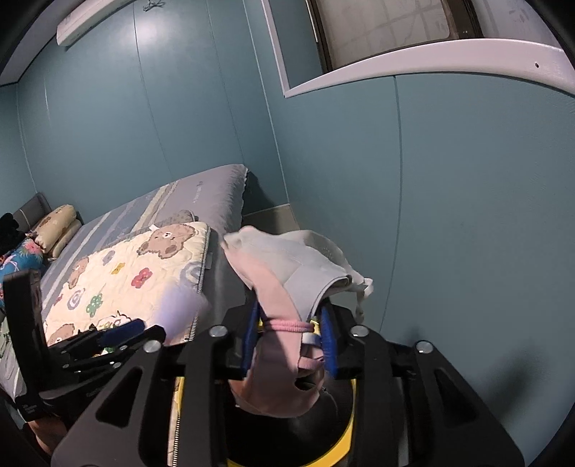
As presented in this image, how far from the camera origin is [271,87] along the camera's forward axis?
38.89 inches

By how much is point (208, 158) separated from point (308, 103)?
1.292 m

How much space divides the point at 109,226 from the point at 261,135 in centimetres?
132.7

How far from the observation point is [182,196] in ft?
3.849

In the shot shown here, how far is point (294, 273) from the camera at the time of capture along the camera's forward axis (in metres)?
0.117

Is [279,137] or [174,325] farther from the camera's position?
[279,137]

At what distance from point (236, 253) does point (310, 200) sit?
2.426ft

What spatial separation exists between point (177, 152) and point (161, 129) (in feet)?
0.776

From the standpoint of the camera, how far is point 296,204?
1.338m

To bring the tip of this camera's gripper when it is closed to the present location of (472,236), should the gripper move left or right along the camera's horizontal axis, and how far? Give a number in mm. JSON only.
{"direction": "right", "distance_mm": 142}

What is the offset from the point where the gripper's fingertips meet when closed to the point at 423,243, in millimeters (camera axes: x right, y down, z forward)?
(142, -25, 73)

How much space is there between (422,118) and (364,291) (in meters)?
0.154

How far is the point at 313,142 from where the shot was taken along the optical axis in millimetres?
541

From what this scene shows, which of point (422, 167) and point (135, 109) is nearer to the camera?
point (422, 167)

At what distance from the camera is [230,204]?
102.3cm

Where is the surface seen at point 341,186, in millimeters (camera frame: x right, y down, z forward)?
(107, -93, 434)

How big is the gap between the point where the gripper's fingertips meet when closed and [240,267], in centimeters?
3.4

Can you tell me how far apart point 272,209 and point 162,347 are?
179.6cm

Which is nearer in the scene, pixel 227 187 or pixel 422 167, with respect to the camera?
pixel 422 167

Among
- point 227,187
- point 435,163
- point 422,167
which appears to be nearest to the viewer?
point 435,163

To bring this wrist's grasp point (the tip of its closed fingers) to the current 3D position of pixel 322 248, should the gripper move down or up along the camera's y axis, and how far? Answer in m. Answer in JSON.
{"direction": "up", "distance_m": 0.027}

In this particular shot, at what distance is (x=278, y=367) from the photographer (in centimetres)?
9.0

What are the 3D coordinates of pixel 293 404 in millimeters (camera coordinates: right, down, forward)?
(2, 87, 87)

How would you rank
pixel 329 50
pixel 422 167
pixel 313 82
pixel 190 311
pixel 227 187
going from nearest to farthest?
pixel 422 167
pixel 313 82
pixel 190 311
pixel 329 50
pixel 227 187

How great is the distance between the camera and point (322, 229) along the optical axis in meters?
0.758

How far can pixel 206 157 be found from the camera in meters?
1.546

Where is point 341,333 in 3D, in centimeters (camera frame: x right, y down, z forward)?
(2.2, 4.1, 8.2)
